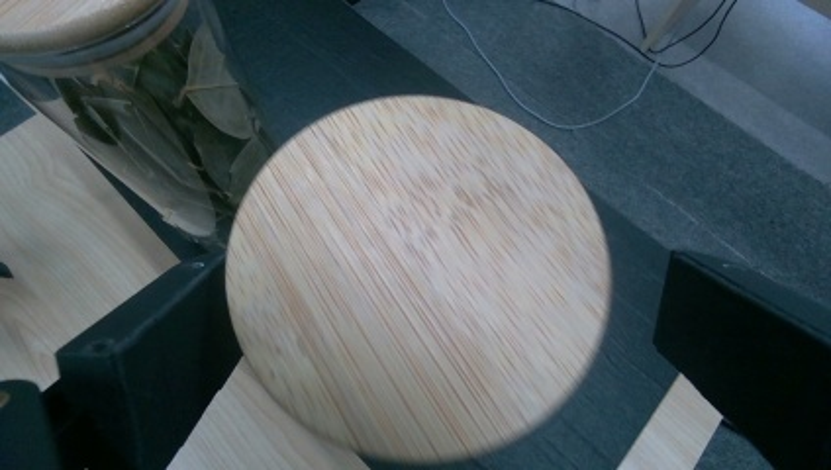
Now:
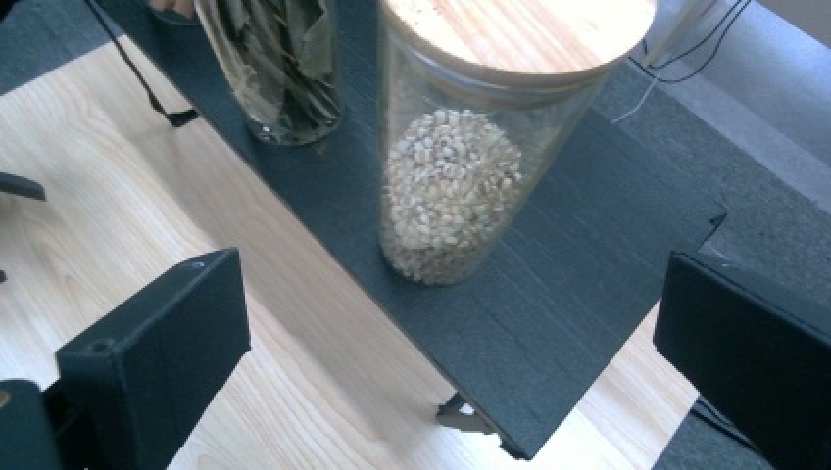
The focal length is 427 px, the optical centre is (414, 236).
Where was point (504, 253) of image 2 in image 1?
hidden
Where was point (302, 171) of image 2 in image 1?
hidden
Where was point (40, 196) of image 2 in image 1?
[7, 275]
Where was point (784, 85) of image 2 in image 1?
[792, 60]
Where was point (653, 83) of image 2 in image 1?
[653, 68]
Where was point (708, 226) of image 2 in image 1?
hidden
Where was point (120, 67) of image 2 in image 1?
hidden
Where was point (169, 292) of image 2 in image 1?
on the gripper
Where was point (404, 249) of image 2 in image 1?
hidden
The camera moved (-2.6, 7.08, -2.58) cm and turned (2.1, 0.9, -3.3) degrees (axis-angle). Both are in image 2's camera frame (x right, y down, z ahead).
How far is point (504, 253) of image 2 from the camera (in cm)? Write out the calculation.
In image 1: hidden, so can't triangulate
Depth by eye ~ 24.8 cm
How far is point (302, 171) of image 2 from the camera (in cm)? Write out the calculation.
In image 1: hidden, so can't triangulate
Depth by eye ~ 26.1 cm
